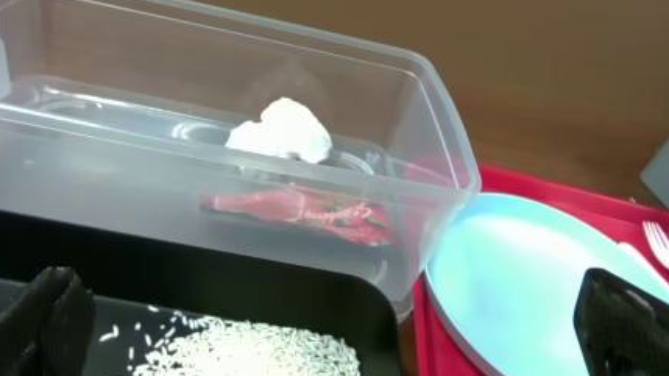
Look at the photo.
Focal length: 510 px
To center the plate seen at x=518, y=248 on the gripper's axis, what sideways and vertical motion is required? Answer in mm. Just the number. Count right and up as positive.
[+141, -191]
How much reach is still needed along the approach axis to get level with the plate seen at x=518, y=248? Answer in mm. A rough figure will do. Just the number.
234
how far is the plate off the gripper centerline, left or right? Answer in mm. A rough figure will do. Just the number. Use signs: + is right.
+141
